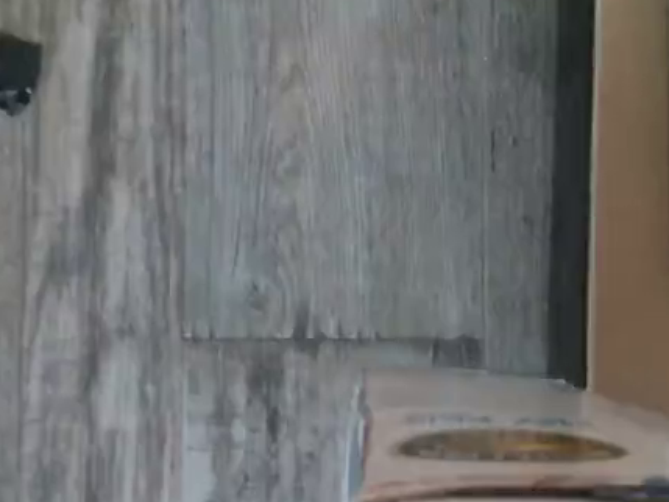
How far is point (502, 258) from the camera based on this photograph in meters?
0.41

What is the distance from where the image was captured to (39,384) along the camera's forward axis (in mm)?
411

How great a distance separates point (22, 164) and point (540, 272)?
232mm

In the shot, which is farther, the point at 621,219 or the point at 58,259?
the point at 58,259

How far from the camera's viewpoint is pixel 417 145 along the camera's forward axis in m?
0.42

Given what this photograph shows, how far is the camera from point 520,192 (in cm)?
41.5

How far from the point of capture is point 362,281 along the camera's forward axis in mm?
412

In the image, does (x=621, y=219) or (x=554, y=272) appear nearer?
(x=621, y=219)

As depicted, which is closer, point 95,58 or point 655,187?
point 655,187

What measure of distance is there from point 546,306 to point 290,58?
15.7 cm

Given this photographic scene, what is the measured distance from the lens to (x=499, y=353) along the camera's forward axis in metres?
0.41

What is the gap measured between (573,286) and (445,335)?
6.9 centimetres

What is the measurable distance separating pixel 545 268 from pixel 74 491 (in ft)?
0.74

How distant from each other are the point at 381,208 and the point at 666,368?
5.64 inches

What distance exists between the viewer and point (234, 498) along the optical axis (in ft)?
1.32

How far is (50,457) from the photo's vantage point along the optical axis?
1.337 feet

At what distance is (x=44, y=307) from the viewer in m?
0.41

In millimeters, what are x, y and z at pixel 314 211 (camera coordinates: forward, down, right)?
(416, -17, -9)

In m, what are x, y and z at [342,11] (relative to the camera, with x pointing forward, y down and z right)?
(0.424, -0.105, 0.004)

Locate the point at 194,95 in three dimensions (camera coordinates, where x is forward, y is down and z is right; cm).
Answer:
(42.2, -6.8, -6.2)

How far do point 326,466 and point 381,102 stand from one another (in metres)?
0.16
